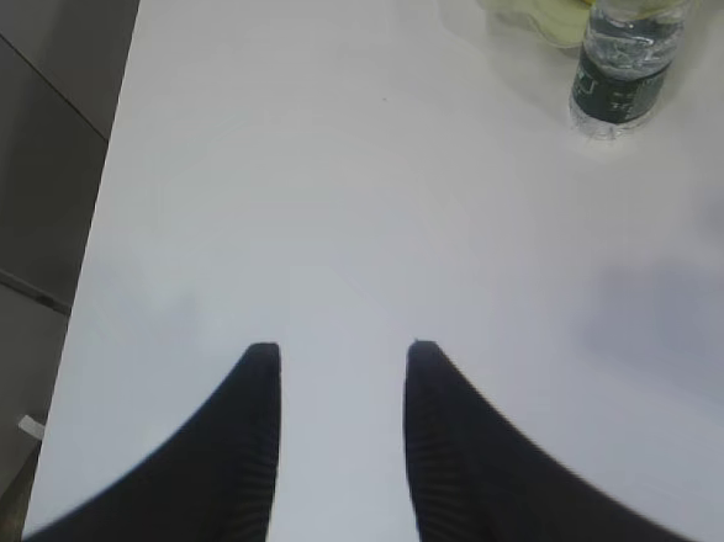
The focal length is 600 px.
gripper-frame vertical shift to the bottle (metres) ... up 0.062
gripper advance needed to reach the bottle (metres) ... 0.298
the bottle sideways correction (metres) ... right 0.186
